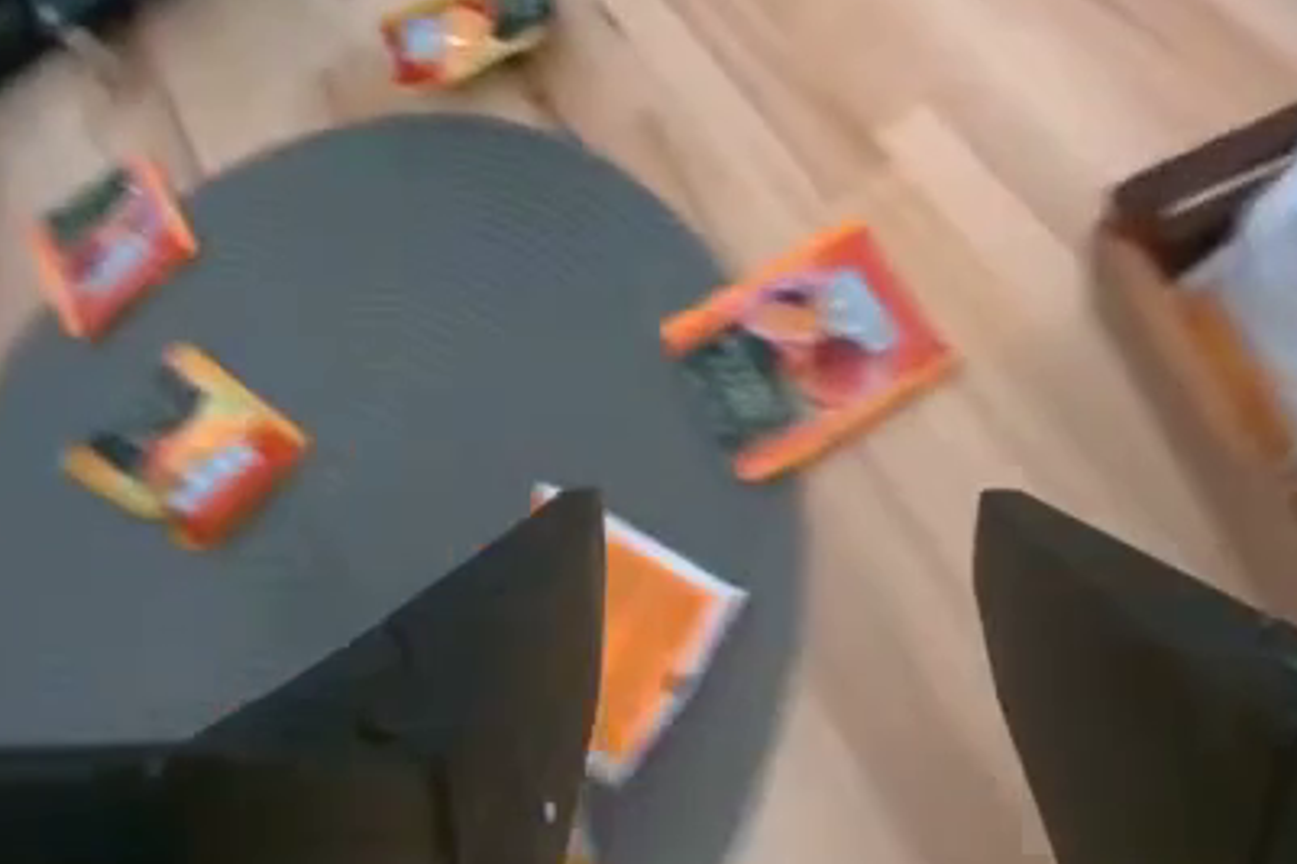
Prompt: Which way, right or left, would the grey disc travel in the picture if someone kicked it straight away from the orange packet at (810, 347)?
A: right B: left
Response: B

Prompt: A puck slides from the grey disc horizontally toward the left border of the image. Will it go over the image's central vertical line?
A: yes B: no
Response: B

